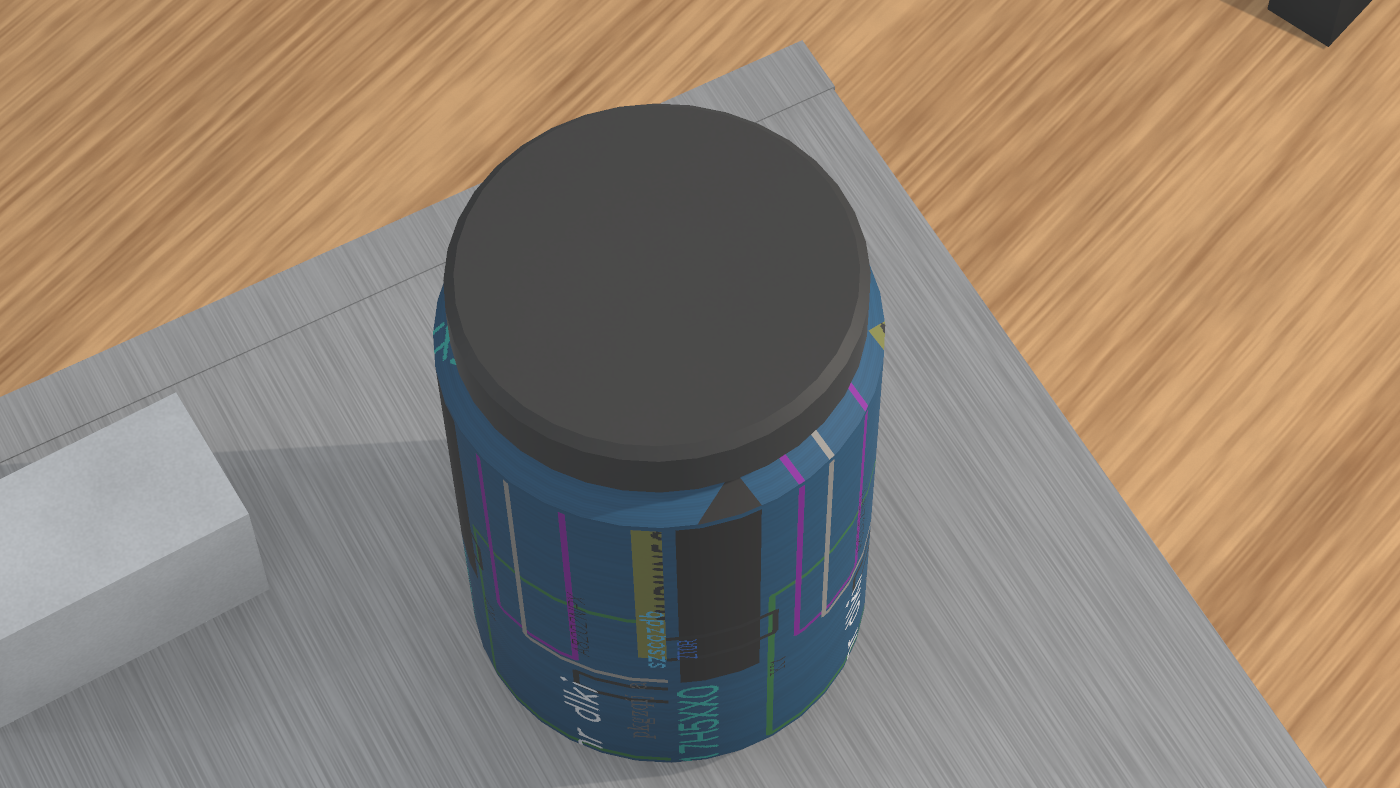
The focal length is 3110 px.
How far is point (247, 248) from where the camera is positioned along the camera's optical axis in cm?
193.8

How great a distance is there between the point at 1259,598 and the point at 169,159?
2.403ft

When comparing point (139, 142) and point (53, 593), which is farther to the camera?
point (139, 142)

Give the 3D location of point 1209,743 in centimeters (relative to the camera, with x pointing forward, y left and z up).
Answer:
(65.4, -10.7, -7.3)

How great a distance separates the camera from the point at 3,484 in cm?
65.0

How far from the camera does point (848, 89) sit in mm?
1996

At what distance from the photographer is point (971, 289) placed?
0.713 meters

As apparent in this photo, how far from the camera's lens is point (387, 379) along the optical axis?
702 millimetres

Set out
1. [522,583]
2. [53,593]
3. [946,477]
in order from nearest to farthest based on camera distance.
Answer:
1. [522,583]
2. [53,593]
3. [946,477]

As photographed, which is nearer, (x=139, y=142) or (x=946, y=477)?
(x=946, y=477)

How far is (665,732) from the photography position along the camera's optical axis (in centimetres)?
63.3

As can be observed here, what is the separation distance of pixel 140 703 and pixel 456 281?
0.150 m

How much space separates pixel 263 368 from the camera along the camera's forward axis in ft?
2.309

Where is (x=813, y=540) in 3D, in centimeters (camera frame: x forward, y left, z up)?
(58.7, -2.1, -2.8)

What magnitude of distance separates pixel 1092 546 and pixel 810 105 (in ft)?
0.437

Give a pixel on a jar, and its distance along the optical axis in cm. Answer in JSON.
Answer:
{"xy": [662, 427], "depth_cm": 54.6}

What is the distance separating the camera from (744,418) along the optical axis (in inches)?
21.54

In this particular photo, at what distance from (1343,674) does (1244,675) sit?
1.150m
